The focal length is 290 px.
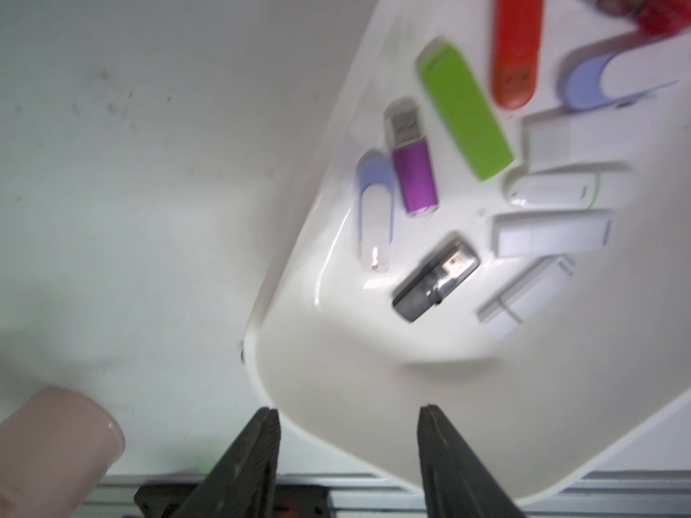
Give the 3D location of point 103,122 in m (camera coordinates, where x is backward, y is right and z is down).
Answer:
(-0.164, -0.135, -0.072)

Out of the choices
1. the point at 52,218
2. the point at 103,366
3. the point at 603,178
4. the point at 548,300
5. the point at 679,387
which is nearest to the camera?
the point at 679,387

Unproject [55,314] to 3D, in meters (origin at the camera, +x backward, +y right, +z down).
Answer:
(-0.224, -0.220, 0.039)

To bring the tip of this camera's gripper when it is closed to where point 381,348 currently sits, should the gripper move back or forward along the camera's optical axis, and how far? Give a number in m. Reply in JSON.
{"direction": "forward", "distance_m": 0.103}

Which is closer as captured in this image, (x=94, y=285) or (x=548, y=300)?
(x=548, y=300)

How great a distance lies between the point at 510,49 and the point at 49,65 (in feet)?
0.76

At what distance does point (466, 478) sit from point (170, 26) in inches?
8.00

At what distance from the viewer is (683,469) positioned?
20.7cm

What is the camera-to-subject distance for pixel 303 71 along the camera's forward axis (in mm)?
141

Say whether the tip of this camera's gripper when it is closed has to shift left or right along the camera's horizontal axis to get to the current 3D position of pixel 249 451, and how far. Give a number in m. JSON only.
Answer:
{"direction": "left", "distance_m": 0.026}

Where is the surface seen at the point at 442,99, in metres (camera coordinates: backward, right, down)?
(-0.132, 0.045, -0.069)

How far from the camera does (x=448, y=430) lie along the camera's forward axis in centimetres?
7.9

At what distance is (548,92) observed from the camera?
13.2 cm

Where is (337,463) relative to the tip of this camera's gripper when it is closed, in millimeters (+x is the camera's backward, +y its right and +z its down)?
(-156, -9, 115)

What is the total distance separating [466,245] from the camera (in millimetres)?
164

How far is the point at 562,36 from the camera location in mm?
124

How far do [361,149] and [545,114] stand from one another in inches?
3.51

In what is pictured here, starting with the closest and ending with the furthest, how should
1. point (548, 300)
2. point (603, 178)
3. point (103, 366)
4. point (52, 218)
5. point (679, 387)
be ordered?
point (679, 387) → point (603, 178) → point (548, 300) → point (52, 218) → point (103, 366)

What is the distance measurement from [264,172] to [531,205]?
5.70 inches

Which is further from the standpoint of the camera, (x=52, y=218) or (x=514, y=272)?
(x=52, y=218)

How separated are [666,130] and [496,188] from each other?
0.248 ft

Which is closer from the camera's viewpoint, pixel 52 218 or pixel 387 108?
pixel 387 108

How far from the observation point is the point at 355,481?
0.845ft

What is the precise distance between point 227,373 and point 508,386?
0.20m

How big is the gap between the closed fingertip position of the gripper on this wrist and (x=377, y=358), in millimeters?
110

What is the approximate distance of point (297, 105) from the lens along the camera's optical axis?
147 millimetres

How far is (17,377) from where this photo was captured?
0.848ft
